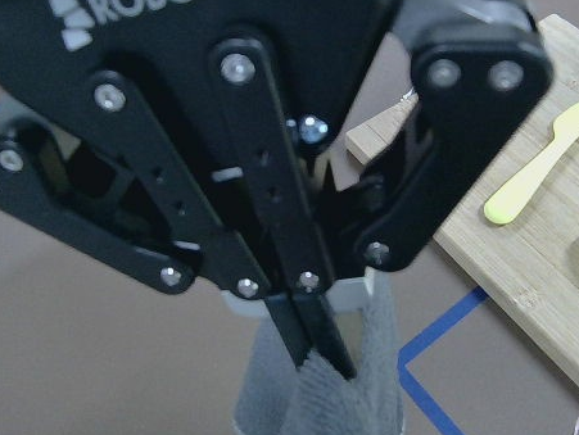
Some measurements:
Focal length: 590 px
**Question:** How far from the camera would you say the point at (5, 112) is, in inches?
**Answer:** 5.1 inches

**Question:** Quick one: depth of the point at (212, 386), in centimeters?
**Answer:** 38.5 centimeters

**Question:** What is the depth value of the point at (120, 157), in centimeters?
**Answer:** 12.4 centimeters

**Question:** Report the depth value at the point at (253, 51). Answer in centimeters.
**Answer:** 10.2 centimeters

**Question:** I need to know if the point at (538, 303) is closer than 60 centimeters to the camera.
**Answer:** yes

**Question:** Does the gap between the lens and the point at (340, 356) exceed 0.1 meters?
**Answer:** yes

